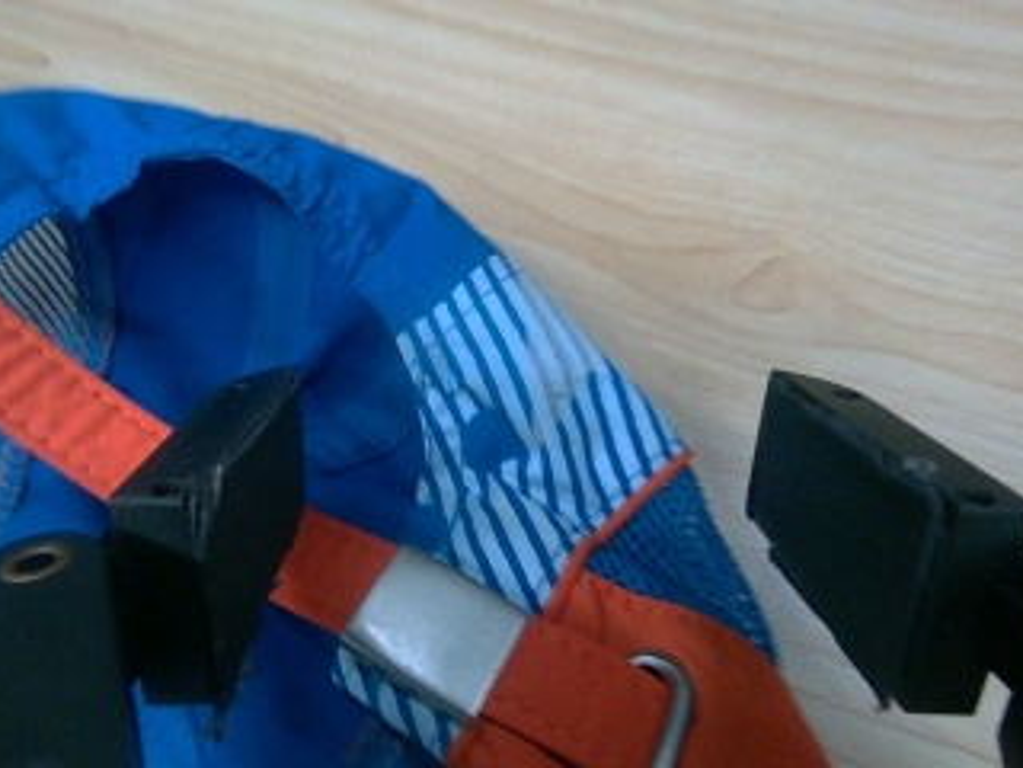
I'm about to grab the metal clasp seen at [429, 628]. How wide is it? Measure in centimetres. 1.9
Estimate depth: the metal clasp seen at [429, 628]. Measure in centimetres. 8.9
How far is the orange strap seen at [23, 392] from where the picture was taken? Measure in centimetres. 9.5
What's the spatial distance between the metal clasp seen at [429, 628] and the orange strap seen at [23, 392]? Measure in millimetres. 64
